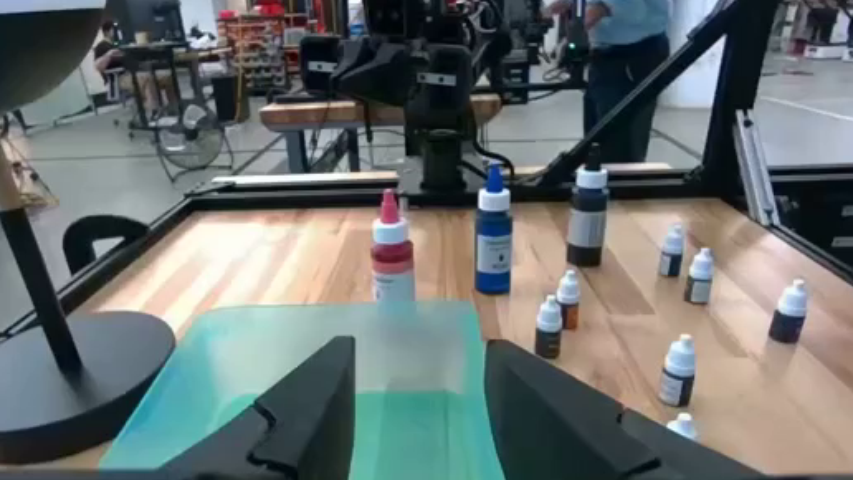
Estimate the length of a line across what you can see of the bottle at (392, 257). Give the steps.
Physical span ≈ 8.8 cm
Edge pixels: (389, 189), (394, 300)
Apparent span = √((394 − 389)² + (300 − 189)²) = 111 px
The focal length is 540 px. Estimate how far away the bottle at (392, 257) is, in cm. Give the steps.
Distance = focal length × physical span / apparent span = 540 × 8.8 / 111 = 42.8 cm
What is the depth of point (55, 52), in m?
0.287
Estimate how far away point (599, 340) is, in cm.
42.2
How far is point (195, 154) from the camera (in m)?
4.703
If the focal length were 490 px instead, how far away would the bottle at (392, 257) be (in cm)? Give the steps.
Distance = focal length × physical span / apparent span = 490 × 8.8 / 111 = 38.8 cm
